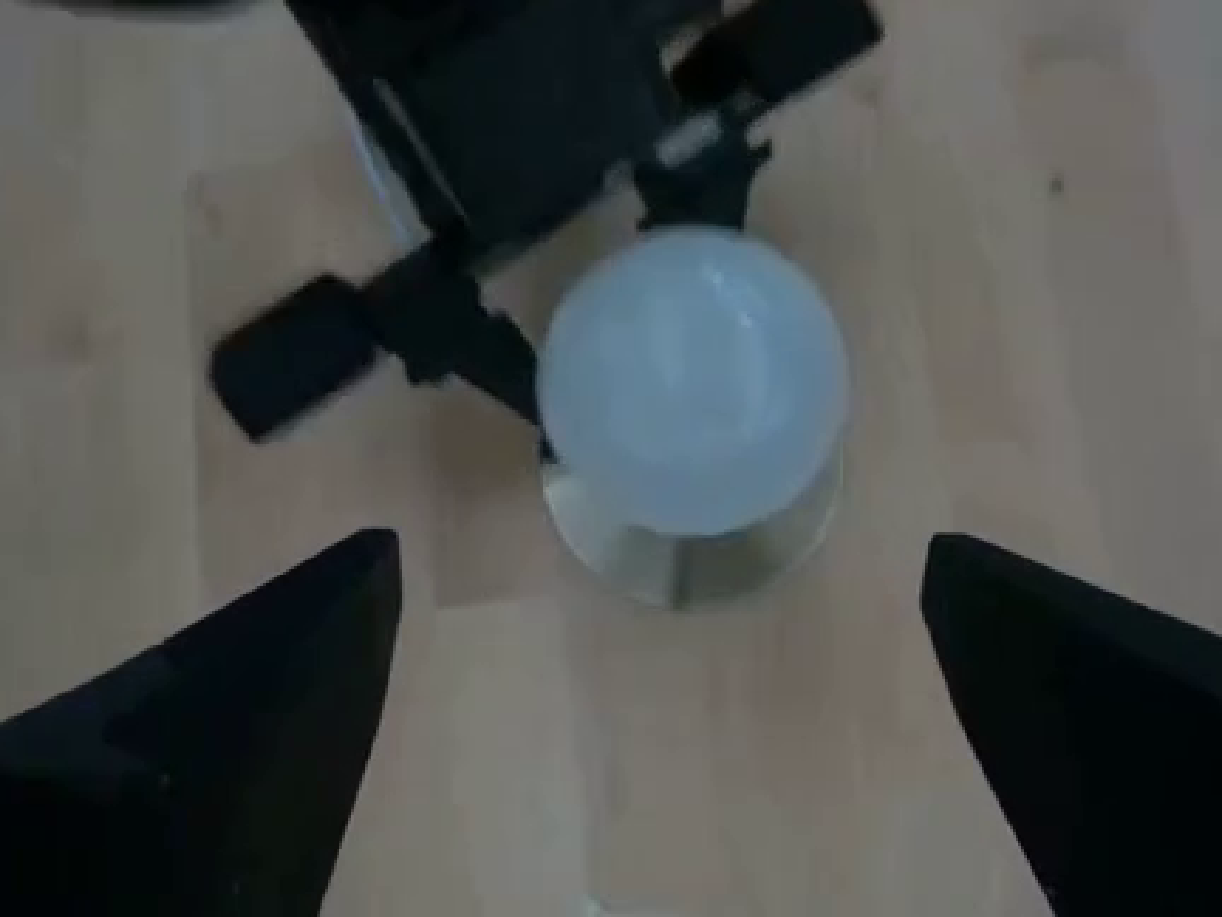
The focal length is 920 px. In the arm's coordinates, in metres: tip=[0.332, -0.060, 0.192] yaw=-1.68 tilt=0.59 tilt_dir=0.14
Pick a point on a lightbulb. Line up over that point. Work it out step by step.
Lightbulb: at (694, 372)
Going straight down, the gripper lands at: (699, 590)
Error right in the picture ≈ 0.004 m
Error up in the picture ≈ 0.039 m
Picture right, in the arm's axes = (cos(yaw), sin(yaw)) = (cos(-1.68), sin(-1.68)) = (-0.109, -0.994)
Picture up, in the arm's axes = (-sin(yaw), cos(yaw)) = (0.994, -0.109)
Move = error right × picture right + error up × picture up = 0.004 × (-0.109, -0.994) + 0.039 × (0.994, -0.109) = (0.038, -0.008) m
Goal = tip + move = (0.332, -0.060) + (0.038, -0.008) = (0.370, -0.068) m
Length of the move = √(0.038² + (-0.008)²) = 0.039 m
Lined up already (within 0.02 m)? 0.039 ≥ 0.02, so no
